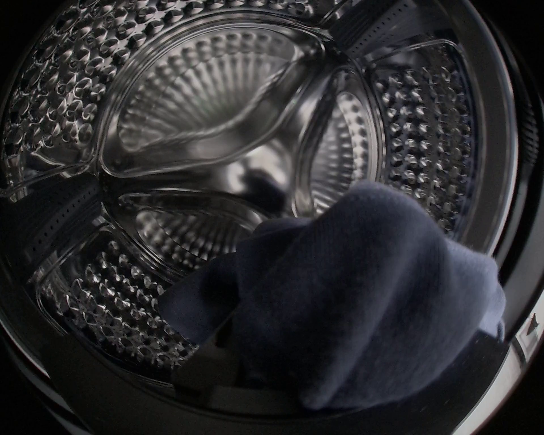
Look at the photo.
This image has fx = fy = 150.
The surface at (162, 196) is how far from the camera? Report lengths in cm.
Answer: Estimated at 17.5 centimetres.
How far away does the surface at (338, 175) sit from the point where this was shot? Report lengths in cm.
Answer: Looks like 24.5 centimetres.
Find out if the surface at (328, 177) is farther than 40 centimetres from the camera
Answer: No.
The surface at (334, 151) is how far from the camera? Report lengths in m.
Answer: It's roughly 0.219 metres from the lens.
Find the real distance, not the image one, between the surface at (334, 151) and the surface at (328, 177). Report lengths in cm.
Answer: 4.3 centimetres
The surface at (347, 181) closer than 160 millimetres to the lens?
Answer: No.
